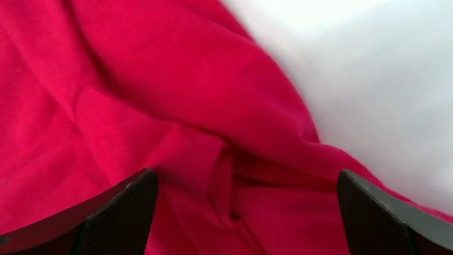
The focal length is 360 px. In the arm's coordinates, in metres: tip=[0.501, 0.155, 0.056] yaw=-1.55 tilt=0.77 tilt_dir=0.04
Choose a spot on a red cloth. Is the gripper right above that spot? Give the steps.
Red cloth: at (106, 67)
Going straight down, the gripper lands at: (246, 167)
Offset right in the picture: about -0.068 m
Offset up in the picture: about 0.047 m
Picture right, in the arm's axes = (cos(yaw), sin(yaw)) = (cos(-1.55), sin(-1.55)) = (0.021, -1.000)
Picture up, in the arm's axes = (-sin(yaw), cos(yaw)) = (1.000, 0.021)
Move = offset right * picture right + offset up * picture up = -0.068 * (0.021, -1.000) + 0.047 * (1.000, 0.021) = (0.046, 0.069) m
New position = tip + move = (0.501, 0.155) + (0.046, 0.069) = (0.547, 0.224) m
Distance to move = sqrt(0.046^2 + 0.069^2) = 0.083 m
Lined up (within 0.02 m)? 0.083 >= 0.02, so no
